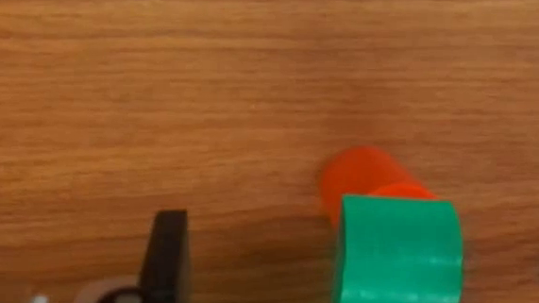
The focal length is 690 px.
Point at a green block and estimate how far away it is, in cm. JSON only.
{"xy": [399, 250], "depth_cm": 16.5}
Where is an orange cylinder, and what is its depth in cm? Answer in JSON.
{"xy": [362, 173], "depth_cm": 22.0}
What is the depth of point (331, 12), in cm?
23.6
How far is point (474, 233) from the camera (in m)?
0.249
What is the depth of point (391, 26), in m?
0.237
